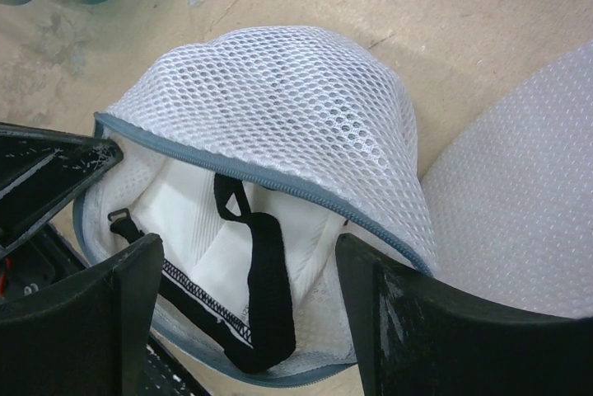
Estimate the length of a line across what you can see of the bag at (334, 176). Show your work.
Physical size ≈ 15.4 cm
Endpoints: (334, 33), (334, 373)
Size in the image = 373 - 33 = 340 px
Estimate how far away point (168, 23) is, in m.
0.295
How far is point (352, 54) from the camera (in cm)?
15.9
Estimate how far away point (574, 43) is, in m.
0.190
